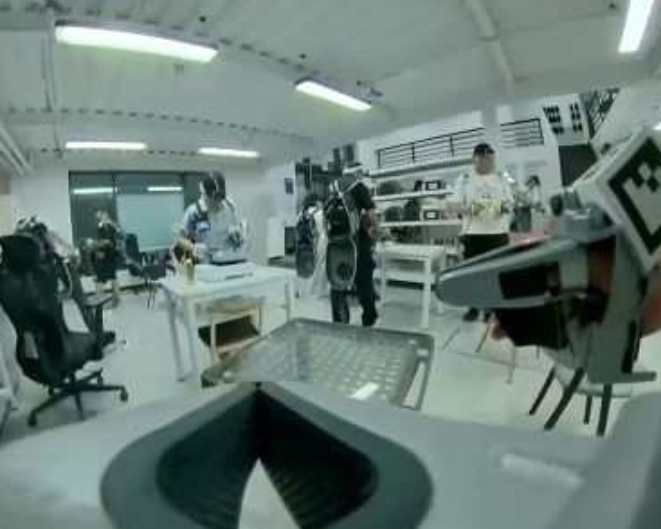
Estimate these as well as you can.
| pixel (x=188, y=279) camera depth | 147 centimeters |
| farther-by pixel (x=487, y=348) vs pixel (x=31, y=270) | 139 centimeters |
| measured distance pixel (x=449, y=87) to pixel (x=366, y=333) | 379 centimeters |
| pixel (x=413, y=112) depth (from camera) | 404 centimeters |
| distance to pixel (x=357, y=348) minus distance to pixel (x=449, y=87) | -236 centimeters |
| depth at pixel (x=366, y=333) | 109 centimeters |
